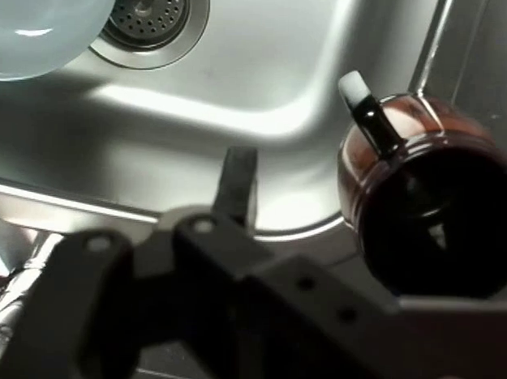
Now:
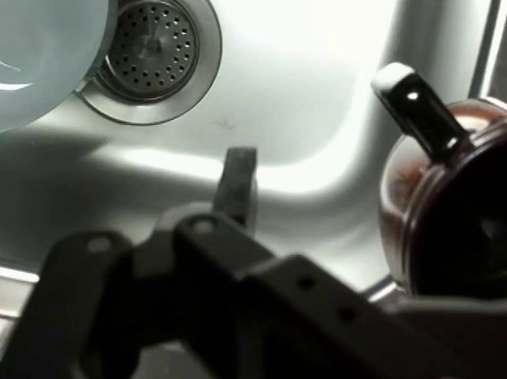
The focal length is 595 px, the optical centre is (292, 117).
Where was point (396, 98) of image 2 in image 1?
[357, 113]
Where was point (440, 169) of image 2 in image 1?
[385, 165]
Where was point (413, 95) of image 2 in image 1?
[370, 113]
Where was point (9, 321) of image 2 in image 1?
[43, 234]
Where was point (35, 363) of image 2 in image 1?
on the gripper
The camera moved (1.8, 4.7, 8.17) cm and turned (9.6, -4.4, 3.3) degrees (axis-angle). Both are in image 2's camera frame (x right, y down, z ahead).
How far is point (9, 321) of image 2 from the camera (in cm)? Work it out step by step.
Match in image 1: (43, 234)
Lens distortion: small
Corrected for the turn = (43, 234) rotated by (-9.6, 4.4, -3.3) degrees = (94, 350)
Parallax in x = 94 - 9 = 85 px
Pixels from centre = 94 - 292 = -198 px
Depth = (focal length × move right - pixels from centre × move ahead) / parallax = (595 × 1.8 - (-198) × 8.17) / 85 = (1071 - (-1617.66)) / 85 = 2688.66 / 85 = 31.6 cm
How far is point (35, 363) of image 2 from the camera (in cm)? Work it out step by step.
Match in image 1: it moves with the camera, so can't triangulate
Depth by eye ≈ 8.2 cm
